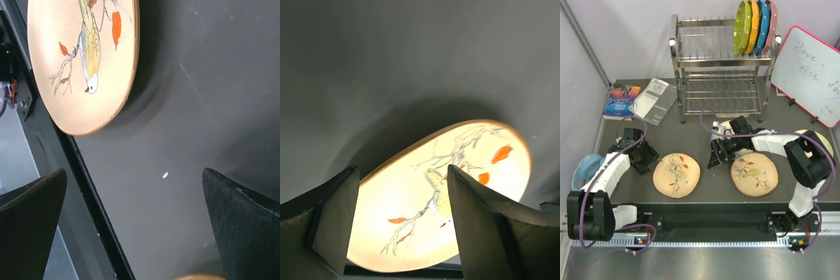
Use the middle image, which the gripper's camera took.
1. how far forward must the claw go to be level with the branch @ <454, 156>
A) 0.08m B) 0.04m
B
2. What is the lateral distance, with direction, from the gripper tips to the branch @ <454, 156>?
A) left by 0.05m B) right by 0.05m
B
